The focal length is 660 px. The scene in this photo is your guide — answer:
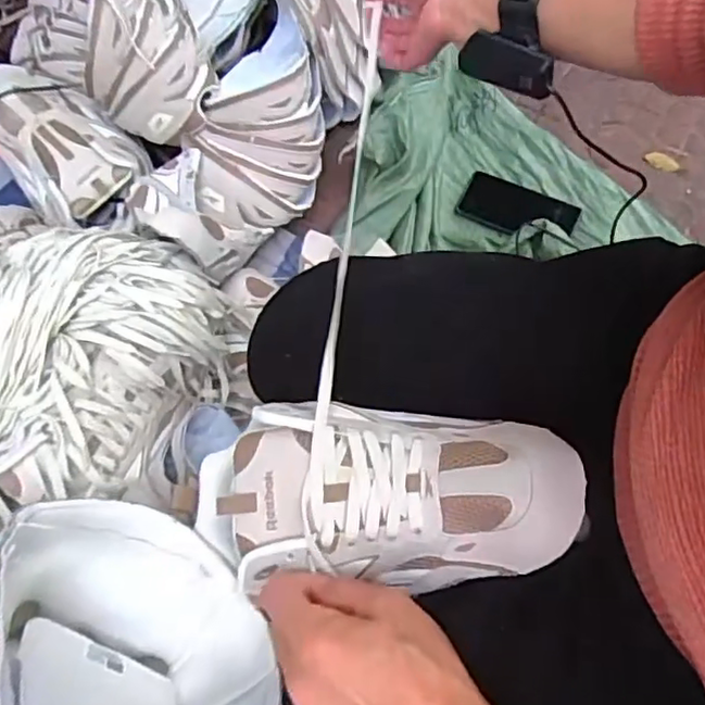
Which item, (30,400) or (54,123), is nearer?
(30,400)

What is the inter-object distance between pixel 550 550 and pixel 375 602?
104mm

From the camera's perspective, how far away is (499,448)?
0.401m

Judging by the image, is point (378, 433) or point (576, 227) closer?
point (378, 433)

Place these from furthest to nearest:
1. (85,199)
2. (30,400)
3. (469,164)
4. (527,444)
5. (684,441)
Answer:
(469,164) → (85,199) → (30,400) → (527,444) → (684,441)

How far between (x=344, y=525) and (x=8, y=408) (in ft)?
1.078

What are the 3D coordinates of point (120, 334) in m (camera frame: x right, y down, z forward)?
(-0.202, -0.019, 0.610)

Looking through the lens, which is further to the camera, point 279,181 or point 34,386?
point 279,181

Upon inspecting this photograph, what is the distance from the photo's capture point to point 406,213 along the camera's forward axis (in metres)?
0.860

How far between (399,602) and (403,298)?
0.780 ft

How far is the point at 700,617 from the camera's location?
0.304 meters

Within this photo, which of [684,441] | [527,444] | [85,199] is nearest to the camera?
[684,441]

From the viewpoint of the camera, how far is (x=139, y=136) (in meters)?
0.827

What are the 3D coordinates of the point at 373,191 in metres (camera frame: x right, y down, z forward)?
(0.028, -0.211, 0.846)

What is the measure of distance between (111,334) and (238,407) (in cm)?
15.2

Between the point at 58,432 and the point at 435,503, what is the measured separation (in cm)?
34.2

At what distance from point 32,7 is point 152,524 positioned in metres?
0.907

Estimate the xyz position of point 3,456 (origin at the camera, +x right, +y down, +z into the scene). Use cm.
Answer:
(-27.5, 7.9, 57.4)

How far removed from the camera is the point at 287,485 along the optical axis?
427 millimetres

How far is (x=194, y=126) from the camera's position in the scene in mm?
814

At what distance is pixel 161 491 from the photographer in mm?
595

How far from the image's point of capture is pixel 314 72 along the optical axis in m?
0.853

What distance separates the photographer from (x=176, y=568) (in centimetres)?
45.0
